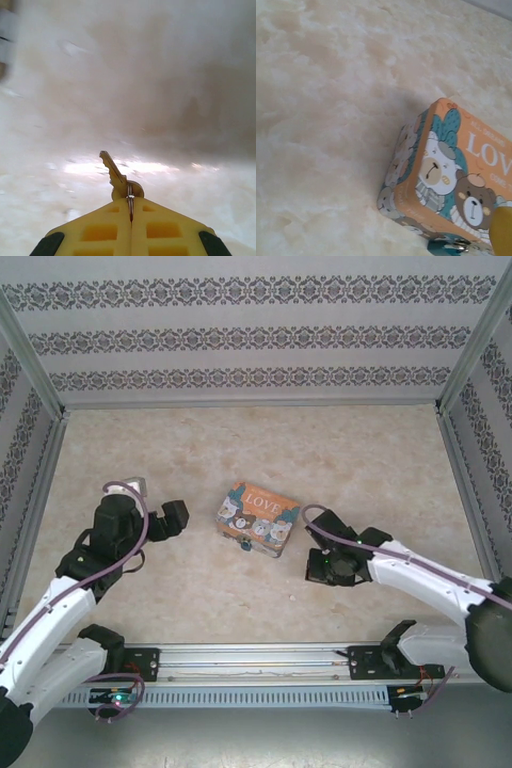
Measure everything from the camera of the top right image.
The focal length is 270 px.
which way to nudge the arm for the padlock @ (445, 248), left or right Pretty sure it's right.
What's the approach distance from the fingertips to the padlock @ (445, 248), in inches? 4.7 in along the approach axis.
